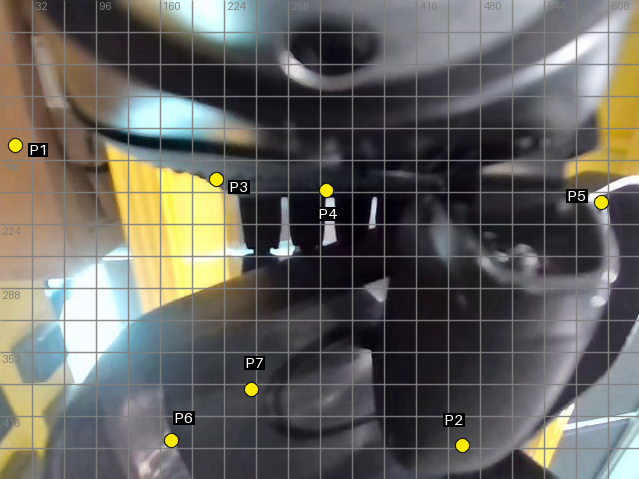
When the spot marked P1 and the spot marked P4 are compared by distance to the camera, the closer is the spot marked P4.
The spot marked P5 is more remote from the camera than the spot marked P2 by 0.060 meters.
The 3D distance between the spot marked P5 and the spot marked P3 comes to 0.158 meters.
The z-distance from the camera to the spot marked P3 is 0.065 meters.
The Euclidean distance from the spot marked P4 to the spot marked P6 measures 0.093 meters.
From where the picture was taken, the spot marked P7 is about 0.096 meters away.
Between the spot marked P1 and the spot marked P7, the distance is 0.622 meters.
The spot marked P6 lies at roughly 0.095 meters from the camera.
